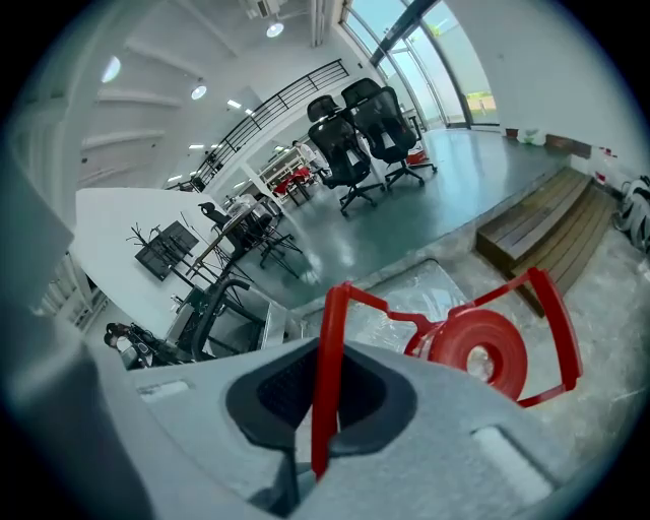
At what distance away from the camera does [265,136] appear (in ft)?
14.345

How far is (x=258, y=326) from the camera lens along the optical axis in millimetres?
1197

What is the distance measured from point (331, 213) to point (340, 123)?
3.777 ft

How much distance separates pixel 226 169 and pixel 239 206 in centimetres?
372.5

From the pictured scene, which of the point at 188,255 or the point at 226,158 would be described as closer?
the point at 188,255

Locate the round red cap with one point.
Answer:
(477, 350)

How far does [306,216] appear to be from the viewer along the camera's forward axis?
268.2cm

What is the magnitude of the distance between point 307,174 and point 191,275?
3.392 m

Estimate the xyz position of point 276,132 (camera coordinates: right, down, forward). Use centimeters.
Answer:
(-171.8, -465.9, 434.0)

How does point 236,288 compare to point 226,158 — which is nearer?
point 236,288

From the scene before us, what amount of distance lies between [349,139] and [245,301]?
2171 mm

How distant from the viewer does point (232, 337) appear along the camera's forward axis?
1290 mm

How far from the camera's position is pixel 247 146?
4.462m

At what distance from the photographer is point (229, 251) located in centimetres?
368.1

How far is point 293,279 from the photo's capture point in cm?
149.1

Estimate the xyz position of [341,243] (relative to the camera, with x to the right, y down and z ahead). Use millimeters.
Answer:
(158, -194, 1446)

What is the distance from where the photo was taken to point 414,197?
128.4cm

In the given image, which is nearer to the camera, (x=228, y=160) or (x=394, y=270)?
(x=394, y=270)
